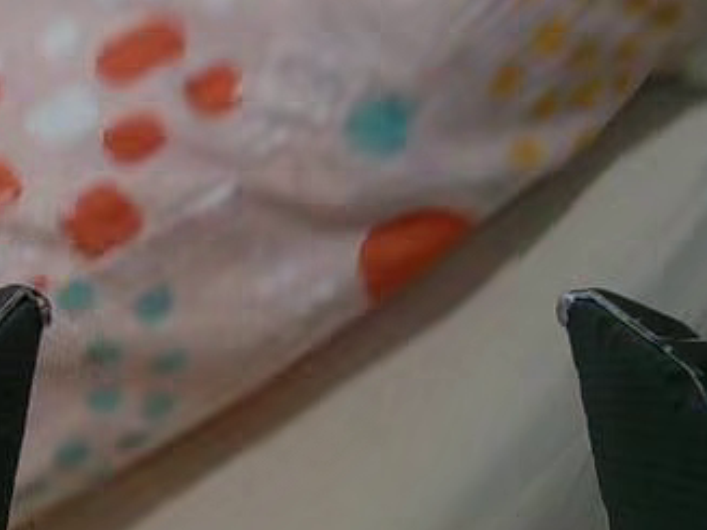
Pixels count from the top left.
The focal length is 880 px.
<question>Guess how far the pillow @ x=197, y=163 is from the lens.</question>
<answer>33.7 cm.</answer>
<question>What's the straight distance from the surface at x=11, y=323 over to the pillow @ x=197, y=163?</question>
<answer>24.8 cm.</answer>
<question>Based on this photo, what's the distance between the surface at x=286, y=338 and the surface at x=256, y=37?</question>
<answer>12.4 cm.</answer>
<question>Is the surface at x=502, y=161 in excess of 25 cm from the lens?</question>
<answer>Yep.</answer>
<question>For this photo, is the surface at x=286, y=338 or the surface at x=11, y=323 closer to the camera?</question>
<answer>The surface at x=11, y=323.</answer>
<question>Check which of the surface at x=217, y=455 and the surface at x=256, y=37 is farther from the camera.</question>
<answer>The surface at x=217, y=455.</answer>
